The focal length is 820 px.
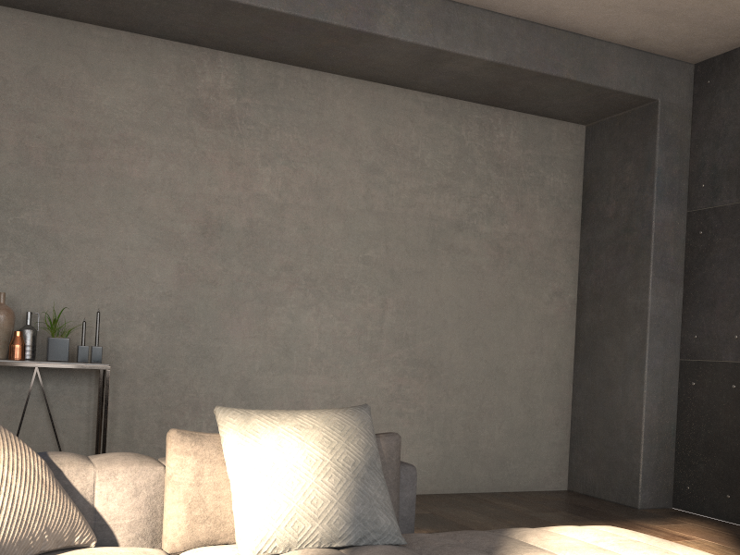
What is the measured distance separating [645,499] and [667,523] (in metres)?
0.45

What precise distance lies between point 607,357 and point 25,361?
3.85 meters

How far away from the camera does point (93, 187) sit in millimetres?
4749

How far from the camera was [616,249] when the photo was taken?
5863 mm

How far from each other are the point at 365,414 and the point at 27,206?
2.85 metres

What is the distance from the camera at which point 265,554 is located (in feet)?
7.30

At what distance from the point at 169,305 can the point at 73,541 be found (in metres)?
2.81

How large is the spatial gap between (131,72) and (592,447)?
3.98 meters

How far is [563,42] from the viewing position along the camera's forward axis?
17.5 feet

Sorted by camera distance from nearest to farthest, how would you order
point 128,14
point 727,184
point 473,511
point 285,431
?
point 285,431 → point 128,14 → point 473,511 → point 727,184

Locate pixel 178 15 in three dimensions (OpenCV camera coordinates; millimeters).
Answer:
(-1051, -1435, 4623)

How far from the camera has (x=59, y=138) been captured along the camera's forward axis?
469 centimetres

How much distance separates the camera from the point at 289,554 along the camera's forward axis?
223 centimetres

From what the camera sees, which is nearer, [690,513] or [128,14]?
[128,14]

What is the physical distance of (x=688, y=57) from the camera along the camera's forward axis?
5691 millimetres

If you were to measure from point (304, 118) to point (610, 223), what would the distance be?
2317mm

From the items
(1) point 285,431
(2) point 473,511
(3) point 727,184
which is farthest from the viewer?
(3) point 727,184

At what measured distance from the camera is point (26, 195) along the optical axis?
4587 mm

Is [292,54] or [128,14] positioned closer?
[128,14]

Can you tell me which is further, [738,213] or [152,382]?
[738,213]

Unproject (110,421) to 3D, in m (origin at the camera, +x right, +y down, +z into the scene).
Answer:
(-1.51, 0.84, 4.69)

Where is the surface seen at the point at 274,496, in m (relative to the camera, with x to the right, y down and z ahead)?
(-0.27, 0.63, 2.29)

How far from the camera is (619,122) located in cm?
598
